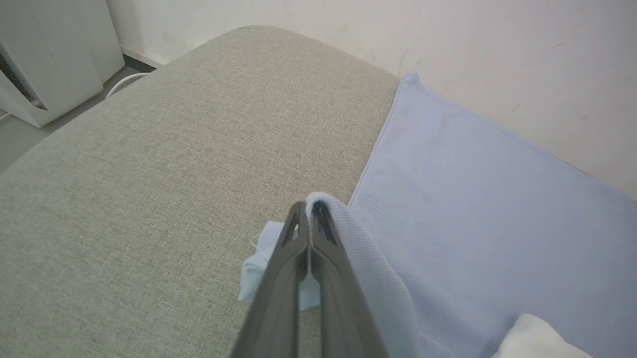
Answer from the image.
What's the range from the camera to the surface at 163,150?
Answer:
20.7 centimeters
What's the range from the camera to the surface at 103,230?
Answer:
16.2 centimeters
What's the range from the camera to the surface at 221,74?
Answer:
29.3 centimeters
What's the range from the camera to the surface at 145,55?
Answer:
81.0 centimeters
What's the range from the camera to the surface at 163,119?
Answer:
23.0 centimeters
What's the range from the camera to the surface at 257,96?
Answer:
27.5 centimeters
